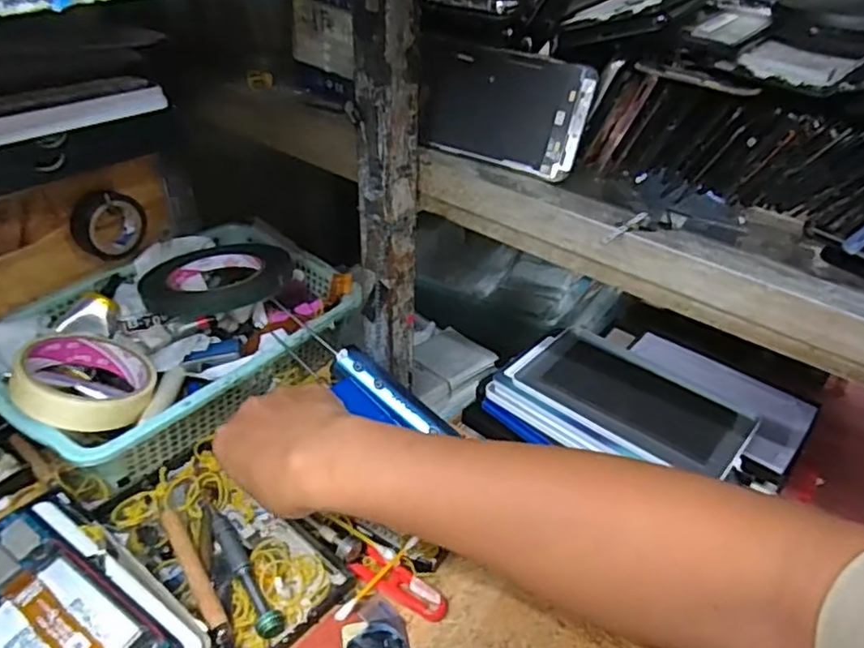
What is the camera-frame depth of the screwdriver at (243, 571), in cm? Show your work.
Edge pixels: (210, 504), (272, 638)
True span across the line of sight ≈ 9.8 cm
Apparent span = √((272 − 210)² + (638 − 504)²) = 148 px
Focal length ≈ 650 px
Depth = focal length × true span / apparent span = 650 × 9.8 / 148 = 43.0 cm
